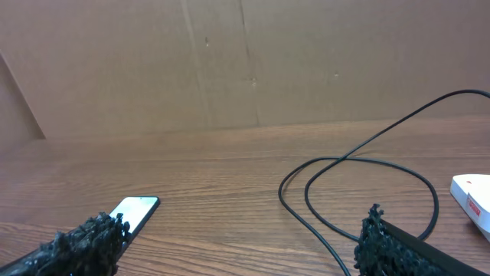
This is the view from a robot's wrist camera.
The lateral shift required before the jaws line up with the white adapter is 28.4 cm right.
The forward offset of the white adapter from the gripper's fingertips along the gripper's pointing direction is 18.7 cm.
